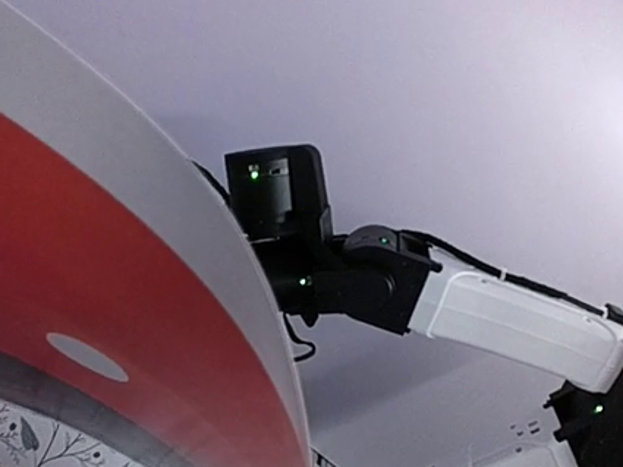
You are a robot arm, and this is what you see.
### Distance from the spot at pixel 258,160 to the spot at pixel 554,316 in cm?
23.9 cm

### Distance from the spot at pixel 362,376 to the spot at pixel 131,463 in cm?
32.0 cm

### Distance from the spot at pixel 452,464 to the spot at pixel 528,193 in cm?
31.5 cm

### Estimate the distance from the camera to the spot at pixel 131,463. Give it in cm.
43.3 cm

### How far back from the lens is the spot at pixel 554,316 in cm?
32.8 cm

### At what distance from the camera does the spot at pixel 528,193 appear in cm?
54.2 cm

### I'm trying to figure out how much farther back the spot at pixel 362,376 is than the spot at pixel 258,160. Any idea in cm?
29.1 cm

